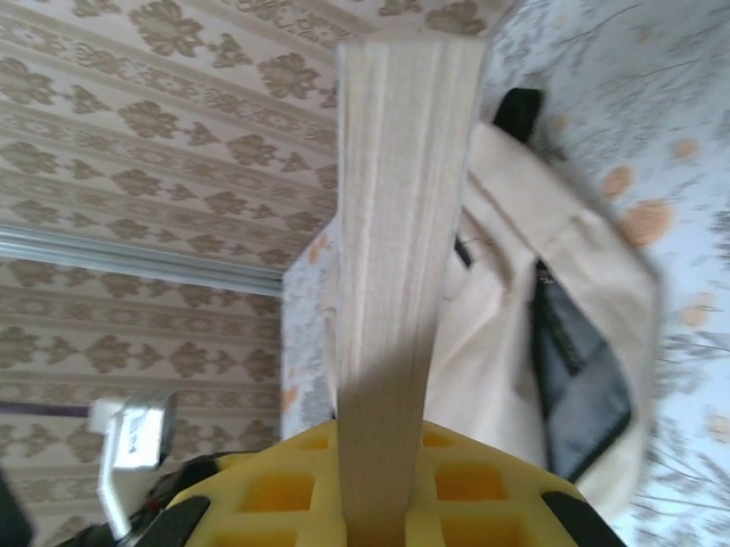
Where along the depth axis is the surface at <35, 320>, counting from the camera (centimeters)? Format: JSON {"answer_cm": 73.5}
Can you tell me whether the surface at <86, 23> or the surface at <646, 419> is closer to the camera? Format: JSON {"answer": "surface at <646, 419>"}
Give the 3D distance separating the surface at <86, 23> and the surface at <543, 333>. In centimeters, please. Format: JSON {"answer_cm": 52.8}
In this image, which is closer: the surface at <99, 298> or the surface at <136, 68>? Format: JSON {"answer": "surface at <136, 68>"}
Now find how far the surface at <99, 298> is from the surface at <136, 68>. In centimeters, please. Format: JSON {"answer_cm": 46.5}
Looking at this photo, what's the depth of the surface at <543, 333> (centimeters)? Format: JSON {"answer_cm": 32.2}
